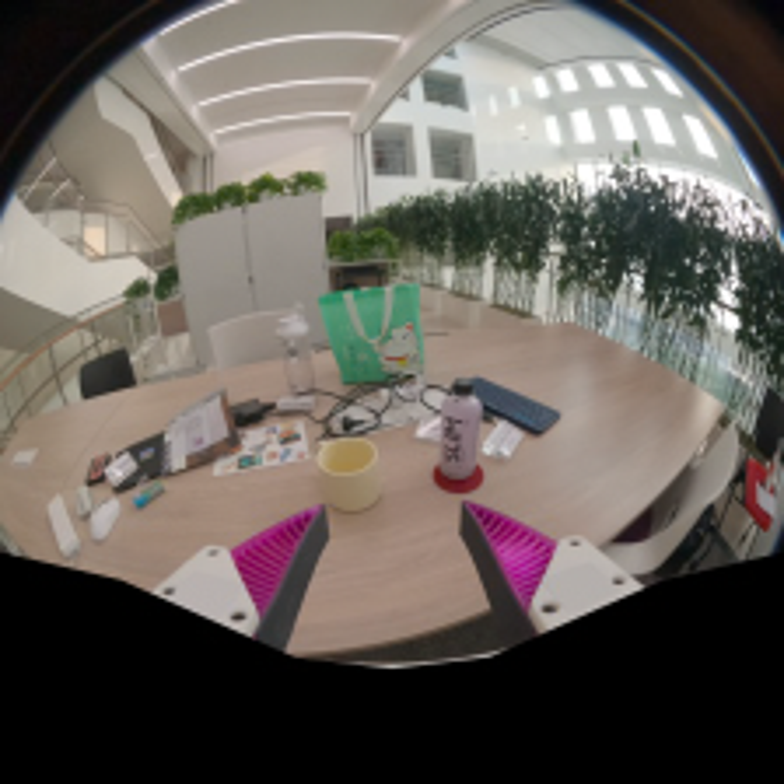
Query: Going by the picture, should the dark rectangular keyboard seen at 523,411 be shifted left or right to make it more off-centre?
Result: right
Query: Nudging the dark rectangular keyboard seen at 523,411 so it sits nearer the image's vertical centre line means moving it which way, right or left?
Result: left
